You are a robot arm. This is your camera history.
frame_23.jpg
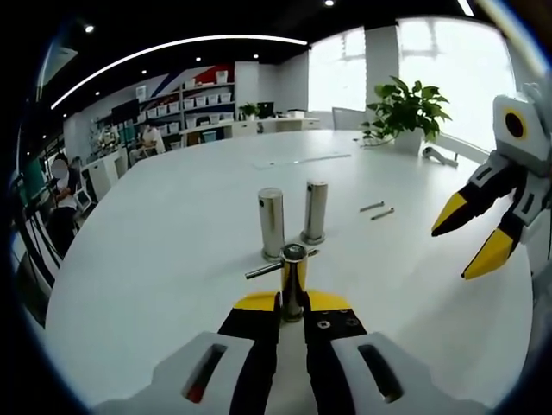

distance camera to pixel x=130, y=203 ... 27.3 centimetres
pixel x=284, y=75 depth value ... 417.2 centimetres
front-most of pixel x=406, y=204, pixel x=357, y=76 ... Pixel x=406, y=204
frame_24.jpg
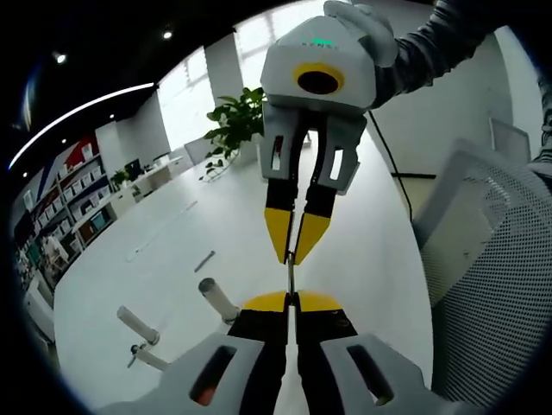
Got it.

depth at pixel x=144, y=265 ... 29.8 centimetres
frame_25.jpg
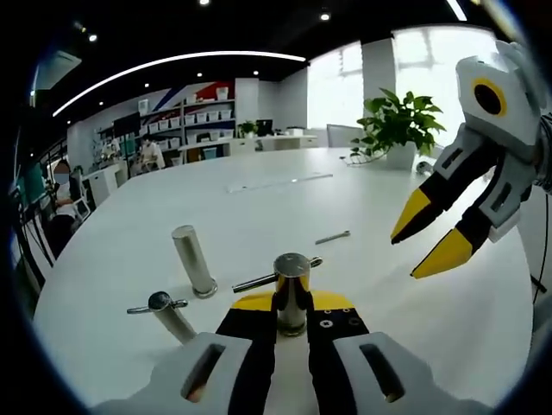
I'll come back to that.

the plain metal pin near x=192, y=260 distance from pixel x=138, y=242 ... 17.5 centimetres
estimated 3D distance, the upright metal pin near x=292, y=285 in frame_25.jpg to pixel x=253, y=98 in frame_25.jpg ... 551.5 centimetres
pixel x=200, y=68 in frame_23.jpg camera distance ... 345.8 centimetres
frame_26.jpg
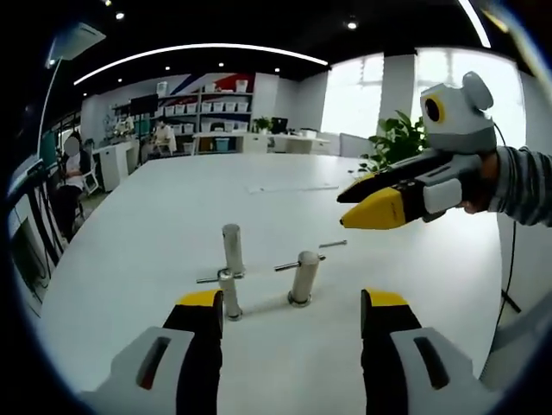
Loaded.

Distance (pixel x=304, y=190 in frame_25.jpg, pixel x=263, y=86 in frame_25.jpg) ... 551.8 centimetres
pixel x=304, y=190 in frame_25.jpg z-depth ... 39.3 centimetres
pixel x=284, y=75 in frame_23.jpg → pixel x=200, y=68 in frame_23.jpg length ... 241.2 centimetres
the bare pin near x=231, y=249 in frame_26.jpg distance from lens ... 19.2 centimetres
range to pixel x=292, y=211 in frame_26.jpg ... 38.6 centimetres
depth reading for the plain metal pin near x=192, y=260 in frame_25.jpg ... 12.7 centimetres
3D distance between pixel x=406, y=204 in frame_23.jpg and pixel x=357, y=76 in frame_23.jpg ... 334.9 centimetres
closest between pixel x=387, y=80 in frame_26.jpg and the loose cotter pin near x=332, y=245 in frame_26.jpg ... The loose cotter pin near x=332, y=245 in frame_26.jpg
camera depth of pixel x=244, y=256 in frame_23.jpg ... 17.0 centimetres
